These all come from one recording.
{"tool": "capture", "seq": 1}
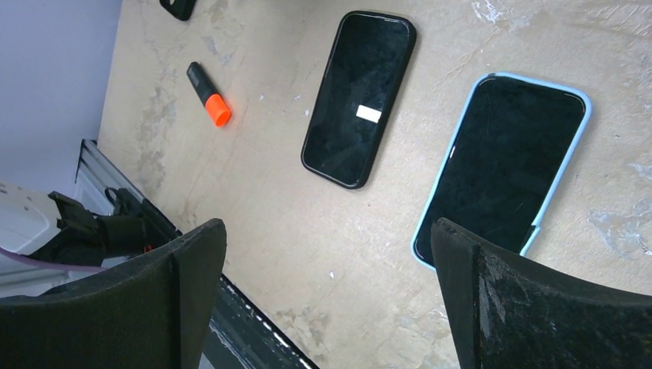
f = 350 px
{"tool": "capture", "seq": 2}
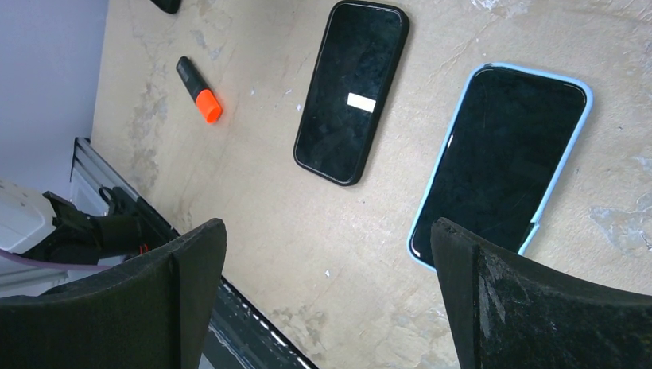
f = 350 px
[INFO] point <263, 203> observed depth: 38.2cm
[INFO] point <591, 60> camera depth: 20.5cm
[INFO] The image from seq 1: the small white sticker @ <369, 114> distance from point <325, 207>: 10.1cm
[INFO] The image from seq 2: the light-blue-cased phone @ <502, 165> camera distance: 22.6cm
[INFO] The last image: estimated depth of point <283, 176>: 36.2cm
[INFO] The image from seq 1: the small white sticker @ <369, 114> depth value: 30.0cm
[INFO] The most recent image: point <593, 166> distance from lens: 20.6cm
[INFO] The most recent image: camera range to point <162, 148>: 50.4cm
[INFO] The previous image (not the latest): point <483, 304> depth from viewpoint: 9.8cm
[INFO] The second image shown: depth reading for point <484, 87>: 23.1cm
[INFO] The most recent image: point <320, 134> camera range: 31.7cm
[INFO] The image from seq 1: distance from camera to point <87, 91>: 65.7cm
